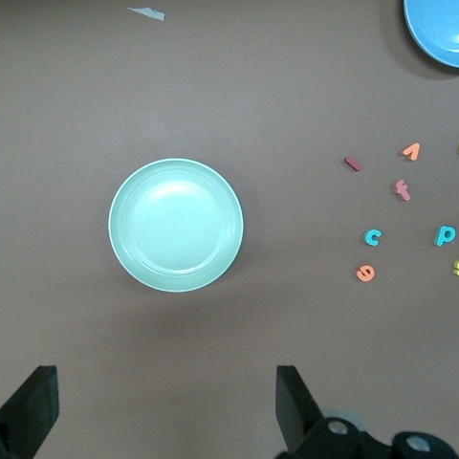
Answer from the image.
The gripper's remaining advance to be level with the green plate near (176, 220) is 40.0 cm.
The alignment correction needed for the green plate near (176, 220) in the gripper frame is 1.3 cm left and 4.7 cm up.
